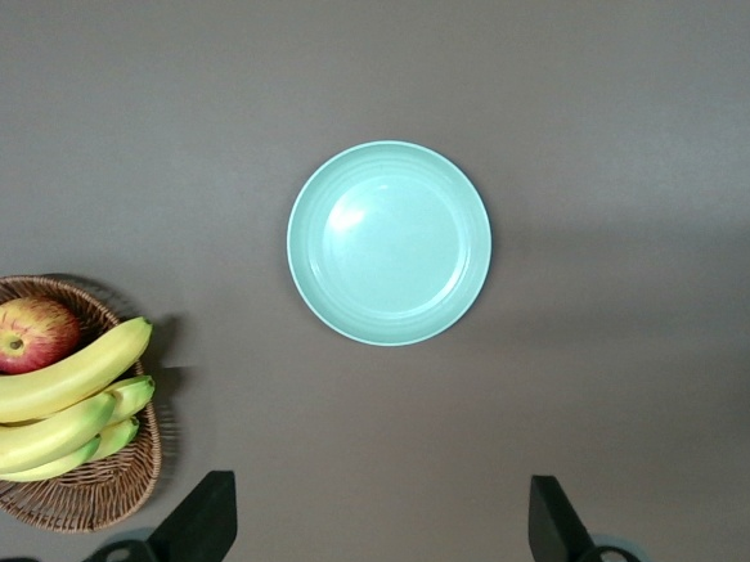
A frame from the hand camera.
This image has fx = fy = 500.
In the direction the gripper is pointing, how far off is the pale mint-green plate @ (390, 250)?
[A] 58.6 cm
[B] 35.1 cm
B
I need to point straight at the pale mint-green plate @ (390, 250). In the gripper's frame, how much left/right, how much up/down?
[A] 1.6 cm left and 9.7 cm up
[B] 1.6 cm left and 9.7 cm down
A
